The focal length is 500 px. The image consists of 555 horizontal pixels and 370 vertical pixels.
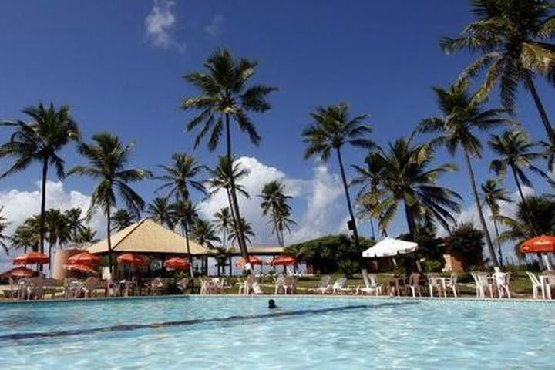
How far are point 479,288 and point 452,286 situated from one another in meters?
0.96

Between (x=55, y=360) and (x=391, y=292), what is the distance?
570 inches

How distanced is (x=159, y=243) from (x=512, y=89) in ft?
89.3

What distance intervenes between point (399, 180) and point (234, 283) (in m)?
12.3

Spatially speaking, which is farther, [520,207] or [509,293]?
[520,207]

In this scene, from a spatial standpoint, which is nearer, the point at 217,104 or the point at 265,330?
the point at 265,330

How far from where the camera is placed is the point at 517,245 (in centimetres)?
3988

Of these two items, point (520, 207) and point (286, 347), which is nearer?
point (286, 347)

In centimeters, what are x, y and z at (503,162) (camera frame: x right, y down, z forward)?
(1678, -169, 3703)

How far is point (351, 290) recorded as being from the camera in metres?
22.7

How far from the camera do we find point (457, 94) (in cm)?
2594

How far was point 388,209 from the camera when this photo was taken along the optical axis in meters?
30.9

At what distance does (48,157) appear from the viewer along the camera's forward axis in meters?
31.2

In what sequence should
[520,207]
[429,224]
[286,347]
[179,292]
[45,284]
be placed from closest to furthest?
[286,347] < [45,284] < [179,292] < [429,224] < [520,207]

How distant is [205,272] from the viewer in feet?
167

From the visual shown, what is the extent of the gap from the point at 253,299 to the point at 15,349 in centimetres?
1371

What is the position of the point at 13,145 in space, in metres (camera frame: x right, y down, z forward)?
(-15.91, -2.39, 30.09)

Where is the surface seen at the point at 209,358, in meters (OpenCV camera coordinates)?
(-1.08, 2.76, 7.94)

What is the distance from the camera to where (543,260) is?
122ft

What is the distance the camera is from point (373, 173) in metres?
37.1

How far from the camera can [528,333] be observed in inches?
384

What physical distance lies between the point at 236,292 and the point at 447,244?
22.0 metres

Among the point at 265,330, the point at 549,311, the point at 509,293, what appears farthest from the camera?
the point at 509,293
